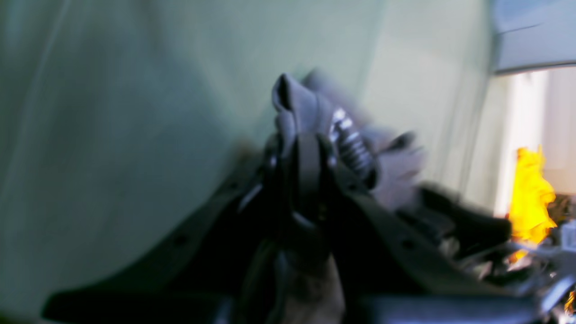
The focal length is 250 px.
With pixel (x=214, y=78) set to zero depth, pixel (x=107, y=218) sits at -3cm.
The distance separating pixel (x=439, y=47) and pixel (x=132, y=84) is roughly 43cm.
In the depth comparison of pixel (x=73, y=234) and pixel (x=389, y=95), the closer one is pixel (x=73, y=234).
